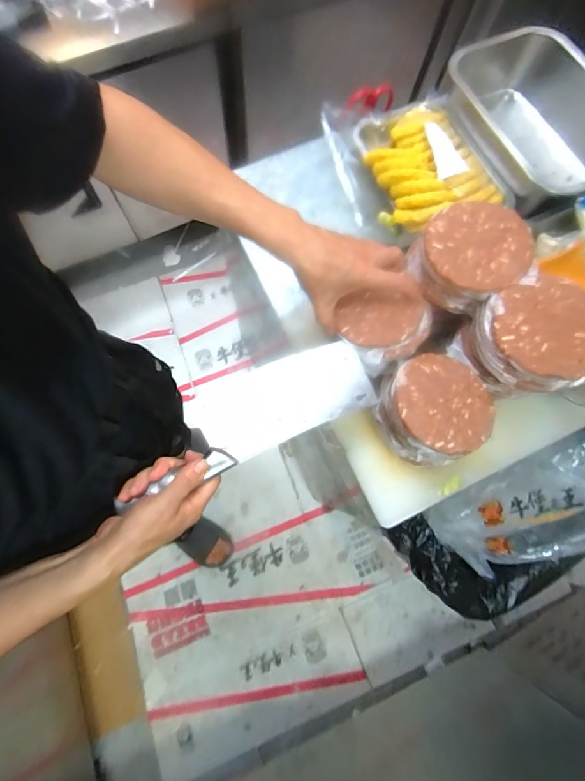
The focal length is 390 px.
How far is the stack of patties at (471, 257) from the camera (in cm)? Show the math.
Opposite edges: (422, 290), (524, 220)
Real span ≈ 13.8 cm
Span in the image = √((524 − 422)² + (290 − 220)²) = 124 px
Distance from the camera = focal length × real span ÷ span in the image = 390 × 13.8 ÷ 124 = 43.4 cm
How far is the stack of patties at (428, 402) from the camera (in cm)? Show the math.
Opposite edges: (374, 409), (495, 409)
Real span ≈ 14.3 cm
Span in the image = 495 − 374 = 121 px
Distance from the camera = focal length × real span ÷ span in the image = 390 × 14.3 ÷ 121 = 46.1 cm
